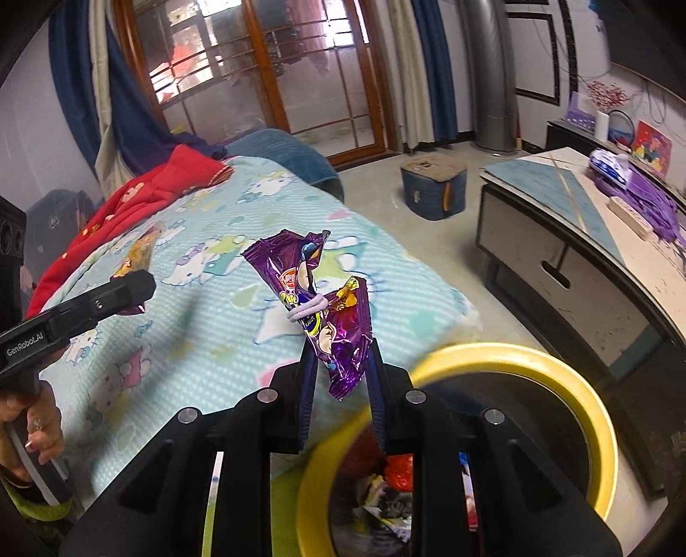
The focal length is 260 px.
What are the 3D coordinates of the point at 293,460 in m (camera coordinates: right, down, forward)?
(-0.034, 0.130, 0.156)

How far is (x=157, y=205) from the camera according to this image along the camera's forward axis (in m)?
0.492

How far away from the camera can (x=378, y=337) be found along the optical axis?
170mm

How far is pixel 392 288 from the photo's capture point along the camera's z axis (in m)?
0.199

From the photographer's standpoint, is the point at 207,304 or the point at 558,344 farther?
the point at 558,344

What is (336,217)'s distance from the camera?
0.286m

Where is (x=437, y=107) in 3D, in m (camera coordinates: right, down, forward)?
(0.728, -1.305, 1.567)

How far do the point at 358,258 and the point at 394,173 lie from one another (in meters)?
1.633

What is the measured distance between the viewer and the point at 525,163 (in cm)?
61.6

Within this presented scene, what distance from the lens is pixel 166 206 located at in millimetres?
506

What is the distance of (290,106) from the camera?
5.093 ft

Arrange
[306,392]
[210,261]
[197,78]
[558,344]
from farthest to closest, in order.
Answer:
1. [197,78]
2. [558,344]
3. [210,261]
4. [306,392]

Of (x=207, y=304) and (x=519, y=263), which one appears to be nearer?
(x=207, y=304)

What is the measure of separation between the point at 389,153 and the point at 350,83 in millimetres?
665

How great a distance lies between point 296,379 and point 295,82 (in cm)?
200.1

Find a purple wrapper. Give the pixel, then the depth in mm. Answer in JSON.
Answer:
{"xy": [326, 304], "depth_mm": 113}

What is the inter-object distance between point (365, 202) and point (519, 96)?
172.1 centimetres

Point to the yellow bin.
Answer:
(592, 411)

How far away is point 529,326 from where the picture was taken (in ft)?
2.258
